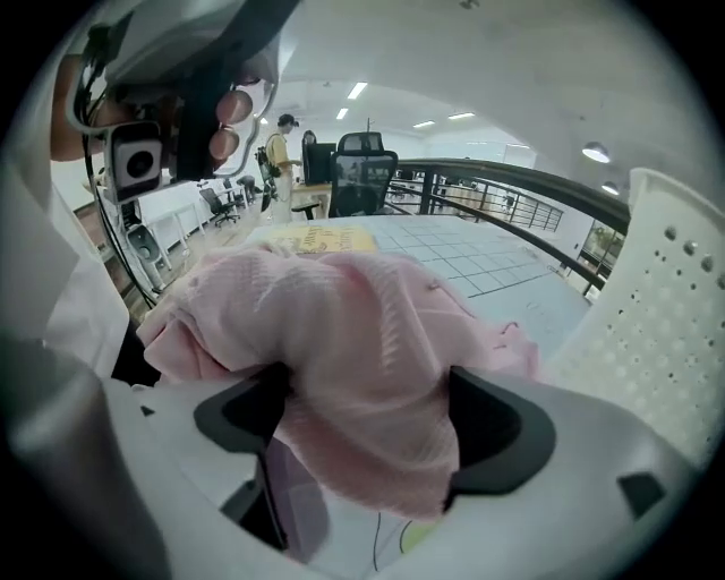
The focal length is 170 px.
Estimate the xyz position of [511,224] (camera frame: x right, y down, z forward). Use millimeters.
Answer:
(570, -233, 514)

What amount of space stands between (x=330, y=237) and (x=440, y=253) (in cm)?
24.0

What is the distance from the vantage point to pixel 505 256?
1.196 feet

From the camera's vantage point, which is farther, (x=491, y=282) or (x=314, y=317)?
(x=491, y=282)

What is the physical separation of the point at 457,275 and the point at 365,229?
0.736ft

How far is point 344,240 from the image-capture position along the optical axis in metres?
0.323

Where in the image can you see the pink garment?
[352,327]

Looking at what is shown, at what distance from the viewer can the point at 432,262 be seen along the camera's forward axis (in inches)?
12.73

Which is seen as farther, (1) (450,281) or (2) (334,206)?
(2) (334,206)

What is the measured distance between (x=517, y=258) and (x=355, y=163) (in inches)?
45.08

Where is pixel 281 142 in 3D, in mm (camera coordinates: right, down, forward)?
(-903, -1566, 1423)

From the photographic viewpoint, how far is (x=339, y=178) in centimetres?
111.4

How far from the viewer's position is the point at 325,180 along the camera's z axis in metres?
1.841

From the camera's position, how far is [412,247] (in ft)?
1.221

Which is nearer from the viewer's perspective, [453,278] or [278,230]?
[453,278]

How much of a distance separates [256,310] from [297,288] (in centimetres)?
3.0

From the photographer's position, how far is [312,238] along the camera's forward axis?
1.073ft

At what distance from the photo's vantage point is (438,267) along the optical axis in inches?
12.11
